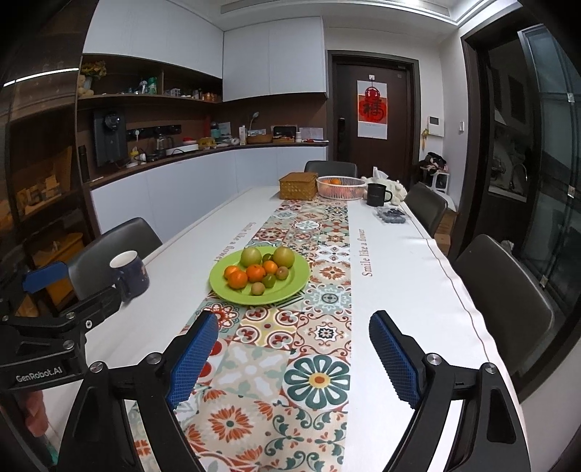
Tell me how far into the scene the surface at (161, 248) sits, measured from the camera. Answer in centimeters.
63.3

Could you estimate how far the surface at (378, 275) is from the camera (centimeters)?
49.1

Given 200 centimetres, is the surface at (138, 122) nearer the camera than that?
Yes.

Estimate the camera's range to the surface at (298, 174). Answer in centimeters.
115.4

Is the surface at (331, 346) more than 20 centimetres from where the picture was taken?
Yes.

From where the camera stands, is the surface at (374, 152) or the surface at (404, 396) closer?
surface at (404, 396)

